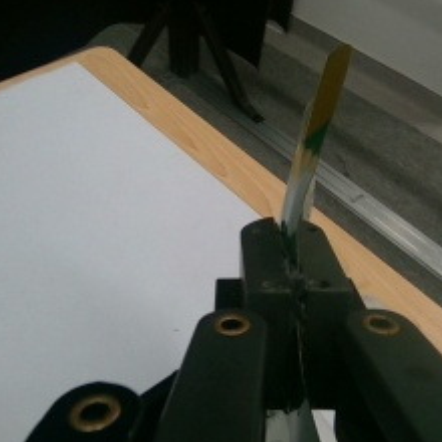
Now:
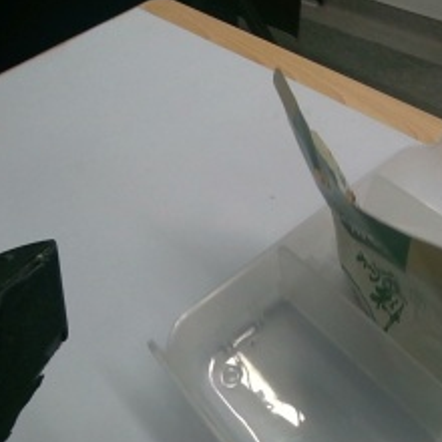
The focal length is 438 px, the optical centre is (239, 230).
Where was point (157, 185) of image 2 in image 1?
[58, 298]
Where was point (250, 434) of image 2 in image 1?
out of view
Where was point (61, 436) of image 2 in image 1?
out of view
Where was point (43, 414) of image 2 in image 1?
out of view
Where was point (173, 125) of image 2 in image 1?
[88, 221]
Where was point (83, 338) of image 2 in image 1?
out of view
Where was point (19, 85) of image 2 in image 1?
out of view
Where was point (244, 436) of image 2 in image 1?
out of view
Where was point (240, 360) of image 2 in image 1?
out of view
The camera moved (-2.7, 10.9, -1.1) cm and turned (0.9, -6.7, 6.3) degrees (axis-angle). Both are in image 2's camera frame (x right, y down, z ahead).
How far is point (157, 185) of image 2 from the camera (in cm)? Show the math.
Match in image 1: (58, 298)
Lens distortion: small
Corrected for the turn = (58, 298) rotated by (-0.9, 6.7, -6.3) degrees = (123, 318)
Parallax in y = 318 − 185 = 133 px
Pixels from centre = 318 − 230 = 88 px
Depth = (focal length × move down − pixels from centre × move ahead) ÷ parallax = (438 × 10.9 − 88 × (-1.1)) ÷ 133 = (4774.2 − (-96.8)) ÷ 133 = 4871 ÷ 133 = 36.6 cm
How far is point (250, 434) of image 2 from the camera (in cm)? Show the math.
Match in image 1: out of view, so can't triangulate
Depth ≈ 24.4 cm
